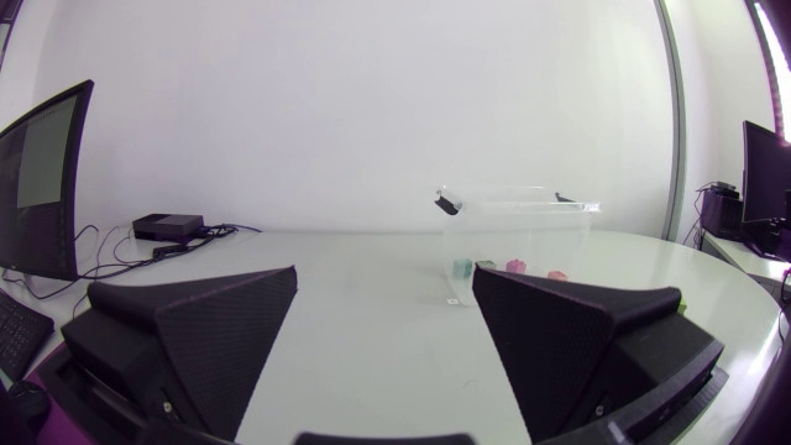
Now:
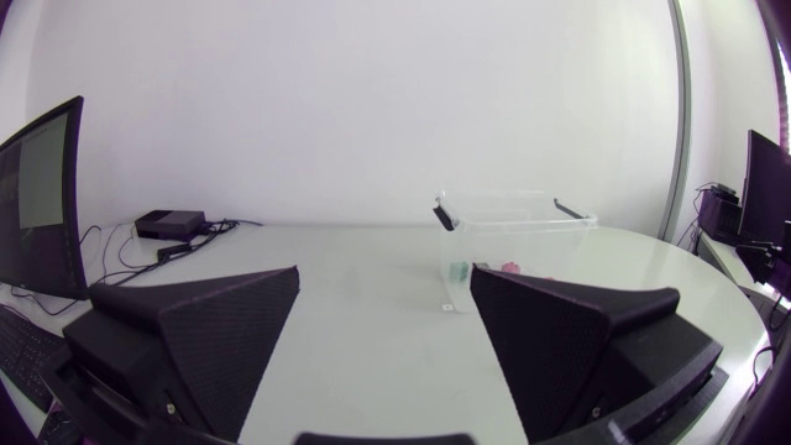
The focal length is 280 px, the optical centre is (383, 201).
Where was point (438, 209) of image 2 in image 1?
[440, 200]
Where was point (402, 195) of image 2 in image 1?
[402, 202]
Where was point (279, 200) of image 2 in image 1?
[279, 206]
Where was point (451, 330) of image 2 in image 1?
[456, 324]
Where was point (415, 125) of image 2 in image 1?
[415, 131]
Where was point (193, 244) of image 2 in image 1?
[190, 245]
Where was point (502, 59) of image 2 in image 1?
[498, 67]
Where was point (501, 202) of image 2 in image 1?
[502, 198]
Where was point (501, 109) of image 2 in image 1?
[498, 115]
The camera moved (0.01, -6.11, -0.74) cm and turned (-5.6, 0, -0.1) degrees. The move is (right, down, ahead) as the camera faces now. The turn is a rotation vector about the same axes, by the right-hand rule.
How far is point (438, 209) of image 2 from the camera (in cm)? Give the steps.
In image 1: (440, 200)
Lens distortion: small
Corrected for the turn = (440, 200) rotated by (5.6, 0, 0.1) degrees = (440, 173)
Parallax in y = 173 - 209 = -36 px
Pixels from centre = 173 - 201 = -28 px
Depth = (focal length * move down - pixels from centre * move ahead) / parallax = (280 * (-6.11) - (-28) * (-0.74)) / (-36) = (-1710.8 - 20.72) / (-36) = -1731.52 / (-36) = 48.1 cm
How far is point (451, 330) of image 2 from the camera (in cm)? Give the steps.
In image 1: (456, 324)
Lens distortion: too large to triangulate
Depth by eye ≈ 41.1 cm
